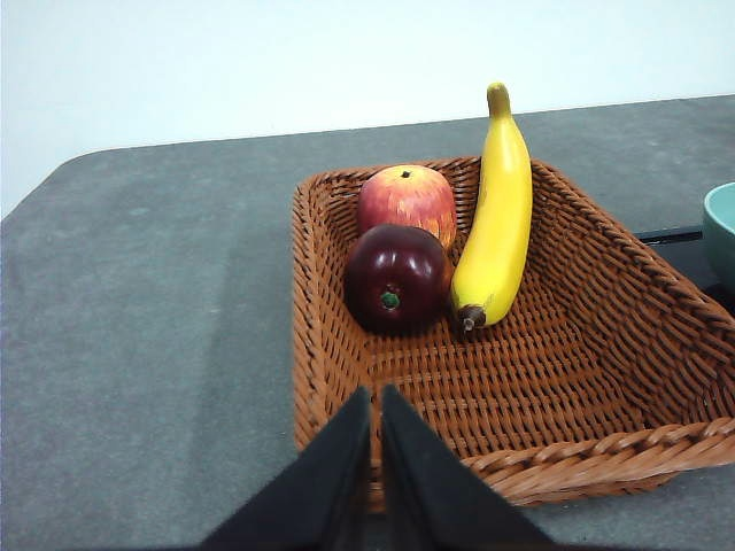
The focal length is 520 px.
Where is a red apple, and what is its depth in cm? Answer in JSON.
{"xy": [404, 201], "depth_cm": 34.0}
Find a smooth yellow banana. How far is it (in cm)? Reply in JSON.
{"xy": [496, 207], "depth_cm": 34.9}
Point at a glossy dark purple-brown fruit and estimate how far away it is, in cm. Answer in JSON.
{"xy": [396, 279], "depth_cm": 28.8}
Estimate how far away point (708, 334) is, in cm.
23.4
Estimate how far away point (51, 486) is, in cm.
24.8
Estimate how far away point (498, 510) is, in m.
0.073
